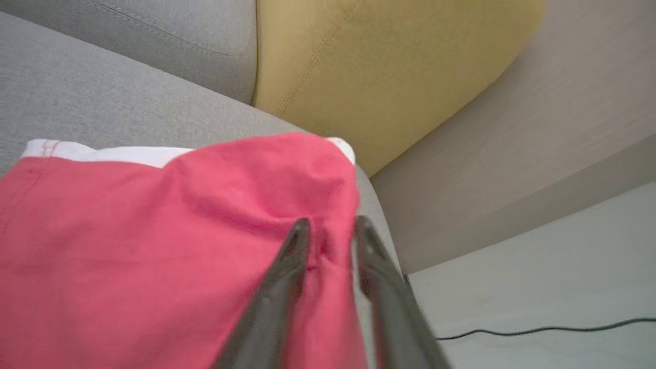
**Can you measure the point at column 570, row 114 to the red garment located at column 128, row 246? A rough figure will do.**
20 inches.

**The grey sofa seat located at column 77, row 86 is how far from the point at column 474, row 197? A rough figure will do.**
20 inches.

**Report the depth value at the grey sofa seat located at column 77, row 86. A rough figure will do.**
7 inches.

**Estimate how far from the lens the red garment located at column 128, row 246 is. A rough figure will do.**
5 inches.

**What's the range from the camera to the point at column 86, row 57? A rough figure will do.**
8 inches.

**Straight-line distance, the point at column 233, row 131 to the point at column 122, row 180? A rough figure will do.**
5 inches.

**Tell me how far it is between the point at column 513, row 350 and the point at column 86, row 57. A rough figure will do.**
33 inches.

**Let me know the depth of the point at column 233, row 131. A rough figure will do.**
10 inches.

